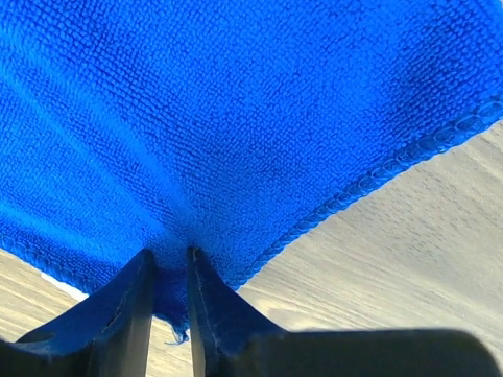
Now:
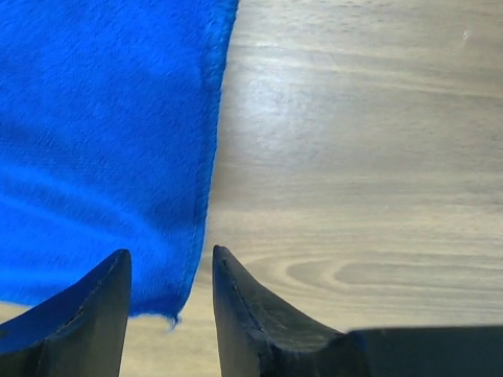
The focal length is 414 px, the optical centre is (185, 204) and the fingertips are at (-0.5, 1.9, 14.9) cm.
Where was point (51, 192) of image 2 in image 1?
[129, 153]
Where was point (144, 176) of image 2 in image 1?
[244, 194]
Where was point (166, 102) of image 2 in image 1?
[334, 137]
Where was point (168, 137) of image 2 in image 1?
[304, 170]
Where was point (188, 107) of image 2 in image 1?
[355, 155]
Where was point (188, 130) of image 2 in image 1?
[332, 175]
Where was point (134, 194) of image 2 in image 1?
[220, 209]
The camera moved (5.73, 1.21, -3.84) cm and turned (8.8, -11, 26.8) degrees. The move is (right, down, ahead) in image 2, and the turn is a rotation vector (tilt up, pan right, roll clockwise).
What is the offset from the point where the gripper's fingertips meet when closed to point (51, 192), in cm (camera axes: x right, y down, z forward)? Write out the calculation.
Same point in image 1: (129, 153)
Lens distortion: small
Without the rotation = (129, 153) rotated by (-8.8, 11, -26.8) degrees = (204, 227)
Disparity in x = 204 − 51 = 153 px
Pixels from centre = 204 − 185 = 19 px
Depth = (focal length × move right − pixels from centre × move ahead) ÷ disparity = (414 × 5.73 − 19 × (-3.84)) ÷ 153 = (2372.22 − (-72.96)) ÷ 153 = 2445.18 ÷ 153 = 16.0 cm
Right of the camera = (x − centre x) × depth ÷ focal length = (51 − 185) × 16.0 ÷ 414 = -5.2 cm
Down from the camera = (y − centre y) × depth ÷ focal length = (192 − 204) × 16.0 ÷ 414 = -0.5 cm
Offset = (right, down, depth) − fingertips = (-5.2, -0.5, 16.0) − (-0.5, 1.9, 14.9) = (-4.7, -2.4, 1.1) cm
Is that point where the fingertips would close? no
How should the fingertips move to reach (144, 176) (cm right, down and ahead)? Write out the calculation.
Same point in image 1: (244, 194)
Lens distortion: small
Without the rotation = (244, 194) rotated by (-8.8, 11, -26.8) degrees = (329, 211)
Disparity in x = 329 − 144 = 185 px
Pixels from centre = 329 − 185 = 144 px
Depth = (focal length × move right − pixels from centre × move ahead) ÷ disparity = (414 × 5.73 − 144 × (-3.84)) ÷ 185 = (2372.22 − (-552.96)) ÷ 185 = 2925.18 ÷ 185 = 15.8 cm
Right of the camera = (x − centre x) × depth ÷ focal length = (144 − 185) × 15.8 ÷ 414 = -1.6 cm
Down from the camera = (y − centre y) × depth ÷ focal length = (176 − 204) × 15.8 ÷ 414 = -1.1 cm
Offset = (right, down, depth) − fingertips = (-1.6, -1.1, 15.8) − (-0.5, 1.9, 14.9) = (-1.1, -3.0, 0.9) cm
Is that point where the fingertips would close? no
